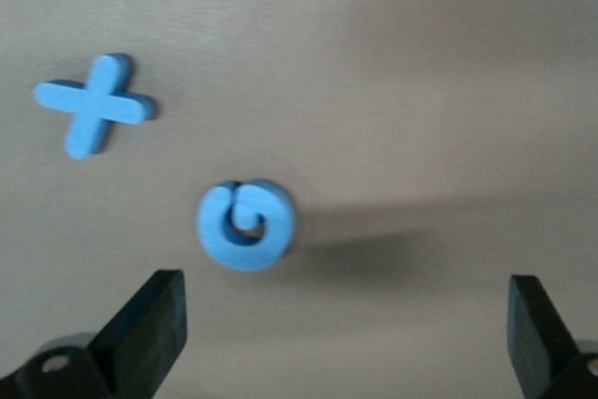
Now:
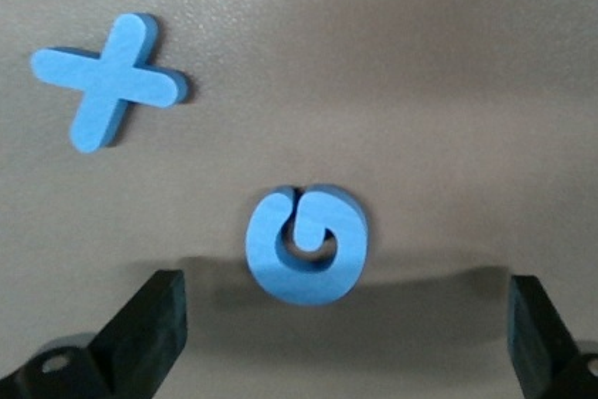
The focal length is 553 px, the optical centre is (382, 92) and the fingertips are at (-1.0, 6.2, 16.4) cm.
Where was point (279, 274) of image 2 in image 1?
[224, 248]
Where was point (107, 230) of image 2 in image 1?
[98, 217]
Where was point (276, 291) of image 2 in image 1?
[223, 261]
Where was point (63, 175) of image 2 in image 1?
[62, 176]
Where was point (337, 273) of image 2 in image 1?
[268, 245]
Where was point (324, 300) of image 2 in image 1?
[259, 266]
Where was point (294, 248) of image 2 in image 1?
[236, 227]
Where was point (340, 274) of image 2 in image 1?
[270, 246]
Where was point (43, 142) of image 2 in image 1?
[45, 151]
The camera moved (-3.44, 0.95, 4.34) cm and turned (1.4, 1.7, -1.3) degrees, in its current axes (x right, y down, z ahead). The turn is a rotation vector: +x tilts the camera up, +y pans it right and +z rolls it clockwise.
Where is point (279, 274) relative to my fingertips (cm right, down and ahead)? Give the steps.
In image 1: (224, 248)
Lens distortion: small
Corrected for the turn = (224, 248) rotated by (-1.4, -1.7, 1.3) degrees = (201, 260)
Disparity in x = 201 - 279 = -78 px
Pixels from centre = 201 - 382 = -181 px
Depth = (focal length · move right - pixels from centre · move ahead) / disparity = (553 · (-3.44) - (-181) · 4.34) / (-78) = (-1902.32 - (-785.54)) / (-78) = -1116.78 / (-78) = 14.3 cm
Right of the camera = (x - centre x) · depth / focal length = (279 - 382) · 14.3 / 553 = -2.7 cm
Down from the camera = (y - centre y) · depth / focal length = (274 - 92) · 14.3 / 553 = 4.7 cm
Offset = (right, down, depth) - fingertips = (-2.7, 4.7, 14.3) - (-1.0, 6.2, 16.4) = (-1.7, -1.5, -2.1) cm
Between the fingers? maybe
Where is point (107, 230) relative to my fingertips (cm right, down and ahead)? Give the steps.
In image 1: (98, 217)
Lens distortion: small
Corrected for the turn = (98, 217) rotated by (-1.4, -1.7, 1.3) degrees = (72, 227)
Disparity in x = 72 - 107 = -35 px
Pixels from centre = 72 - 382 = -310 px
Depth = (focal length · move right - pixels from centre · move ahead) / disparity = (553 · (-3.44) - (-310) · 4.34) / (-35) = (-1902.32 - (-1345.4)) / (-35) = -556.92 / (-35) = 15.9 cm
Right of the camera = (x - centre x) · depth / focal length = (107 - 382) · 15.9 / 553 = -7.9 cm
Down from the camera = (y - centre y) · depth / focal length = (230 - 92) · 15.9 / 553 = 4.0 cm
Offset = (right, down, depth) - fingertips = (-7.9, 4.0, 15.9) - (-1.0, 6.2, 16.4) = (-6.9, -2.2, -0.5) cm
Between the fingers? no
